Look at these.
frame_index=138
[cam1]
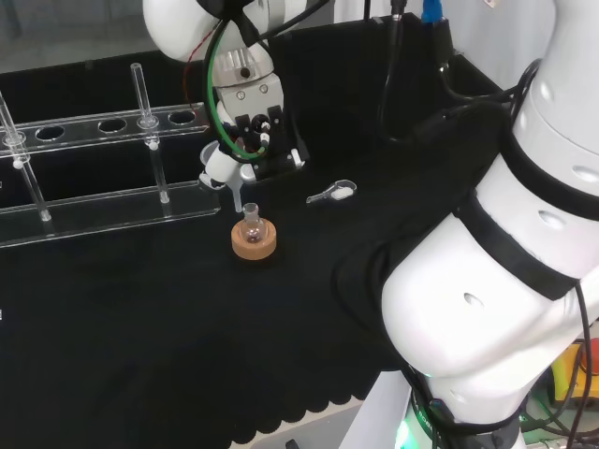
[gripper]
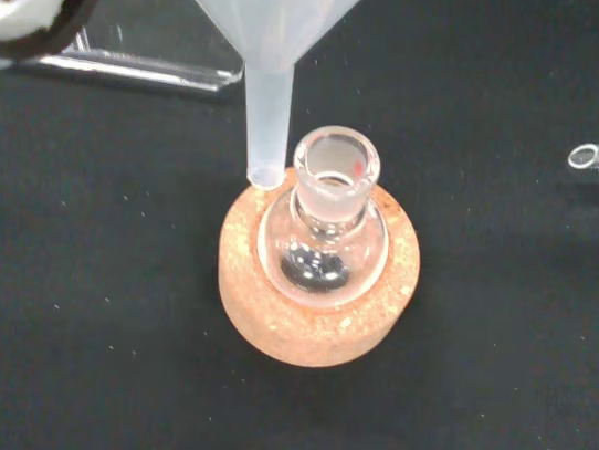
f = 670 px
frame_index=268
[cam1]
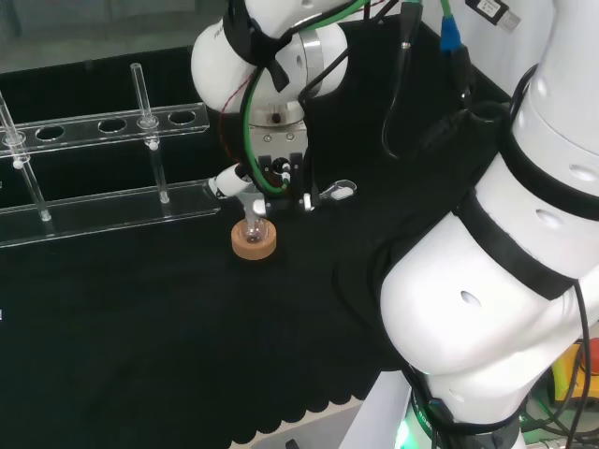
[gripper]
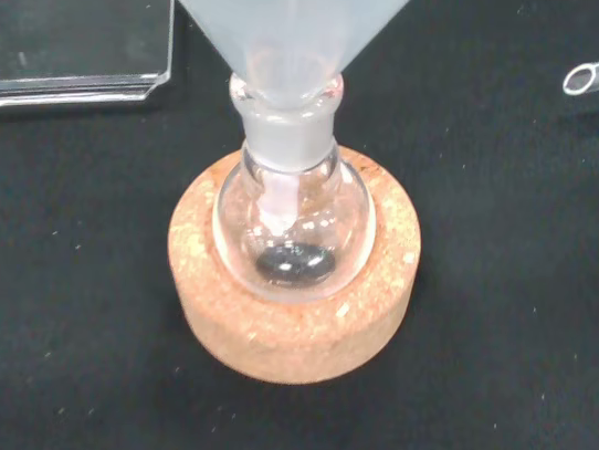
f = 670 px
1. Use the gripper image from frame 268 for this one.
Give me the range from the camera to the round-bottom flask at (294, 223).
18.8 cm.
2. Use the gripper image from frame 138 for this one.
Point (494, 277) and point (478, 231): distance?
2.4 cm.
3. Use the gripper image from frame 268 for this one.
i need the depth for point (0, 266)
23.8 cm.
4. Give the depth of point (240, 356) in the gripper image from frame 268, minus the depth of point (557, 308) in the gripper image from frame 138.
-9.0 cm.
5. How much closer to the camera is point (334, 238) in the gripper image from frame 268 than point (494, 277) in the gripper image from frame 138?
10.2 cm.
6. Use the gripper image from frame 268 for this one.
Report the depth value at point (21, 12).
31.9 cm.
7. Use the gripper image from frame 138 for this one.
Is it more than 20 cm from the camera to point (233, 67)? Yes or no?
Yes.
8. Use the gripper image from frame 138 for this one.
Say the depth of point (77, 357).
25.8 cm.
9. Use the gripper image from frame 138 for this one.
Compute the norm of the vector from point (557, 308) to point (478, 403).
6.0 cm.
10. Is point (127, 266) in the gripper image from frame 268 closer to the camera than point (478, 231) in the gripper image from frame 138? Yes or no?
Yes.
